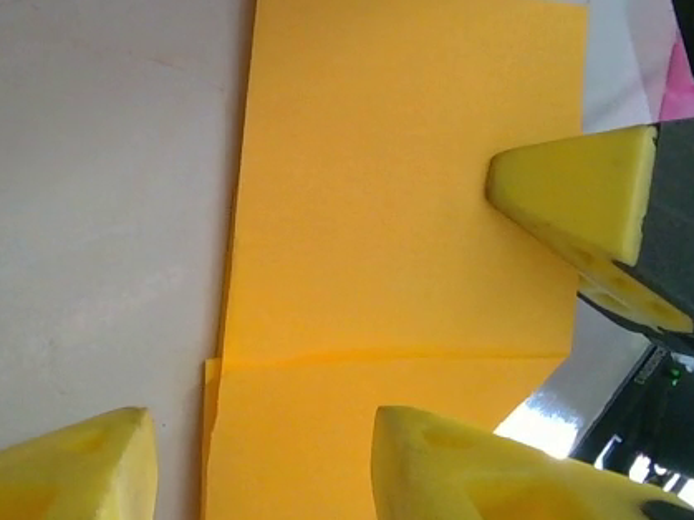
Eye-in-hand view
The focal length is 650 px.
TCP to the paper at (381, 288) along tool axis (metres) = 0.074
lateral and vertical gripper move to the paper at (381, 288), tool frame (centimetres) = right 3.1 and down 2.3
